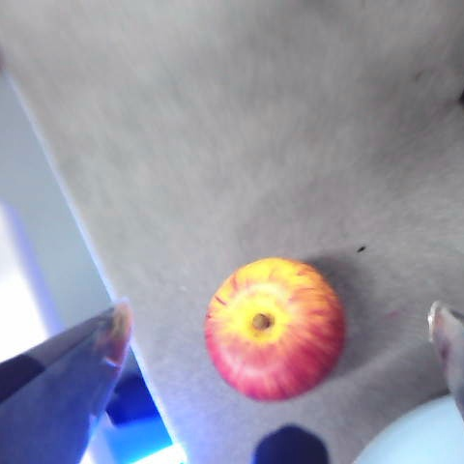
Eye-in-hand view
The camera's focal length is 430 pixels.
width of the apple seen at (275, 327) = 6.6 cm.
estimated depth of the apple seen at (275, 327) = 20.0 cm.
